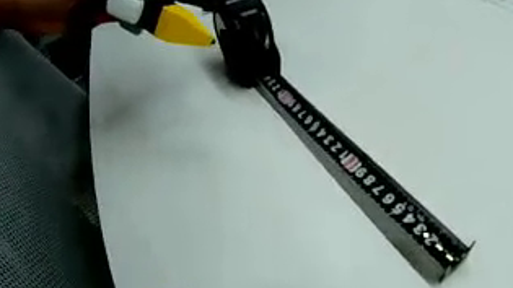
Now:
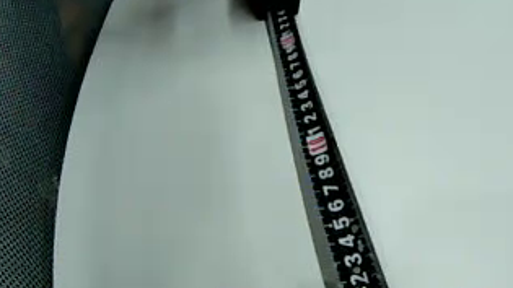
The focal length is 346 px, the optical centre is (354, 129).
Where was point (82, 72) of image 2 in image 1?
[80, 173]
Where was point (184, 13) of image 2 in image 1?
[174, 97]
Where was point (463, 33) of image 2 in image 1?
[414, 58]
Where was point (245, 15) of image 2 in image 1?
[235, 87]
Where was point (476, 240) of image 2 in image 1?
[492, 193]
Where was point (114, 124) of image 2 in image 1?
[151, 204]
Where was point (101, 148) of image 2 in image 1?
[147, 228]
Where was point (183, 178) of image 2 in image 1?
[246, 226]
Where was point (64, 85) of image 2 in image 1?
[69, 187]
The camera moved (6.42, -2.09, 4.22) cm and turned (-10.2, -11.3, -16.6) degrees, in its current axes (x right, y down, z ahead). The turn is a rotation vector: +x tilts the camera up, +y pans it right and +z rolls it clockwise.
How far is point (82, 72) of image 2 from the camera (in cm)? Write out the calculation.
Match in image 1: (80, 173)
Lens distortion: too large to triangulate
Depth ≈ 26.6 cm
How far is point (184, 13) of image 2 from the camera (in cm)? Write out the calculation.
Match in image 1: (174, 97)
Lens distortion: too large to triangulate
Depth ≈ 27.9 cm
